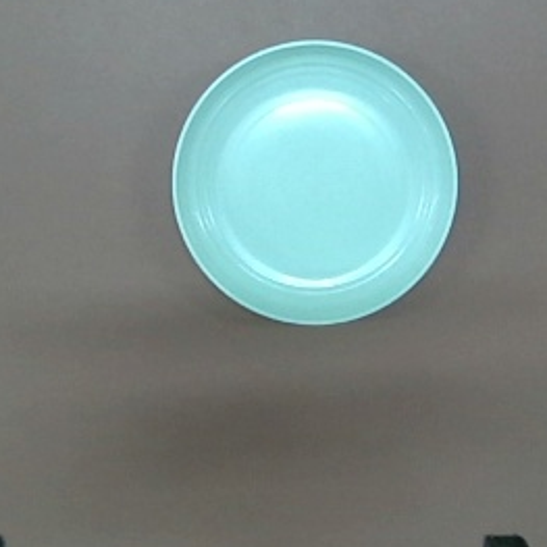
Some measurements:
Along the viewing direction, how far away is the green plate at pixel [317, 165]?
roughly 57.9 centimeters

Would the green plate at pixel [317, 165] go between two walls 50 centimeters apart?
yes

